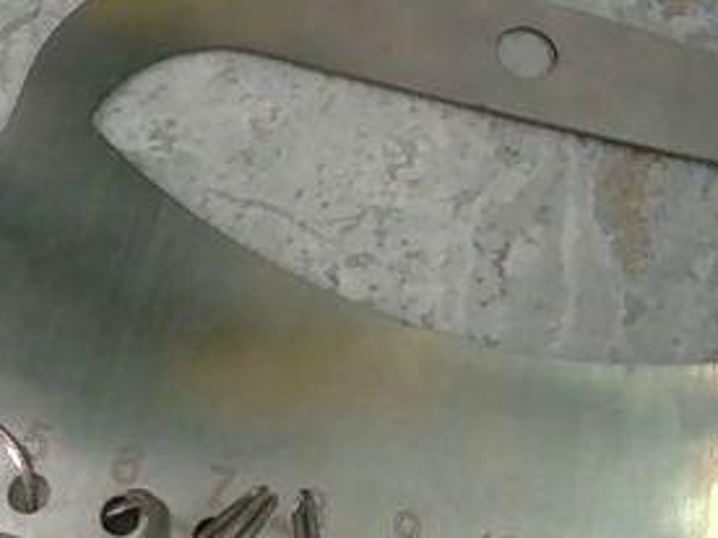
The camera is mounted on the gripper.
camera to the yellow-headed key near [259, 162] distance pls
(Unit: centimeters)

This image doesn't seem to have a yellow-headed key in it.

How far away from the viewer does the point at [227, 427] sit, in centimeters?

I'd say 11.5 cm.

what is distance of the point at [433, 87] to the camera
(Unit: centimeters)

Approximately 13.4 cm.

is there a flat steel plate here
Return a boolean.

True

